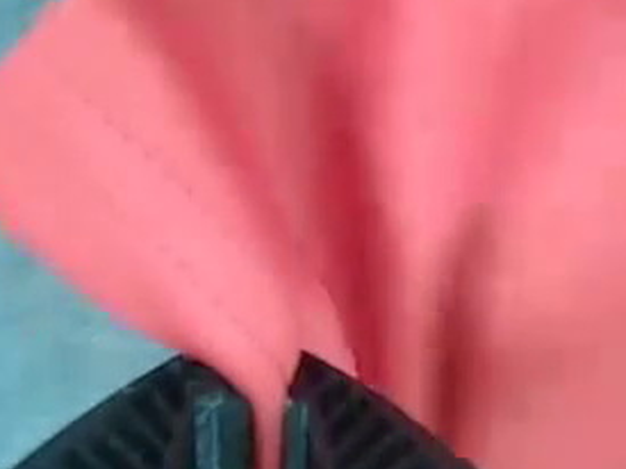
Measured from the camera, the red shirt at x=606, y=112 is 140mm away.
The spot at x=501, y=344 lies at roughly 154mm from the camera.
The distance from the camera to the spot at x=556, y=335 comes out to 155mm.
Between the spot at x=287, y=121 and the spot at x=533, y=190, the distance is 36mm.
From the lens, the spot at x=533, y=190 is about 145mm away.
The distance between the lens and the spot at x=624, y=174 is 144mm.
